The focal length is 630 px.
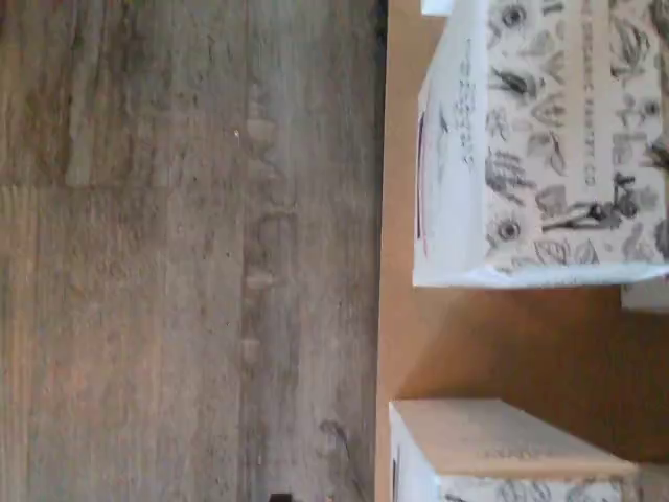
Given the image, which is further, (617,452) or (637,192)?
(617,452)

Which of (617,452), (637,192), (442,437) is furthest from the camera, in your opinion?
(617,452)

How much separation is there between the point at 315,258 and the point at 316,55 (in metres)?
0.15

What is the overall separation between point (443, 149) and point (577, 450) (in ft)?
0.42

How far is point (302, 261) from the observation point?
1.489 feet

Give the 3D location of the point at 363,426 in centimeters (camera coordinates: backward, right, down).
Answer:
(-44.9, 1.4, 11.6)

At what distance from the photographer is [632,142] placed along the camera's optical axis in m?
0.20

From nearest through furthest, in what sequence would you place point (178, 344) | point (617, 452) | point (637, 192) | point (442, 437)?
point (637, 192) → point (442, 437) → point (617, 452) → point (178, 344)

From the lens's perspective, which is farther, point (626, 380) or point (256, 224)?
point (256, 224)

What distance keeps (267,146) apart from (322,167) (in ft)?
0.14

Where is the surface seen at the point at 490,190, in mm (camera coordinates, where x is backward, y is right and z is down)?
(-204, 47, -23)

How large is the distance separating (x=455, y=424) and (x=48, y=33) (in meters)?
0.40

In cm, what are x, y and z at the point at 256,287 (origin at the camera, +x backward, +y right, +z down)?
(-45.1, -6.2, 1.8)

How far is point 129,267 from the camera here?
1.467 feet

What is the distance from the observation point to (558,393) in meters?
0.38

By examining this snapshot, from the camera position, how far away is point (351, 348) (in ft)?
1.48

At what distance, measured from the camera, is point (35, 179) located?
450 millimetres

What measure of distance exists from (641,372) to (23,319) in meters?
0.41

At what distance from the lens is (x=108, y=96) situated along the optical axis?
45.6 cm

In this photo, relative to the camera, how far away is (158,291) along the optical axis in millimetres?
447

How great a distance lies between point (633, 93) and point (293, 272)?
28.9 centimetres

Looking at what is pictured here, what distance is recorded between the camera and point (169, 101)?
0.46m
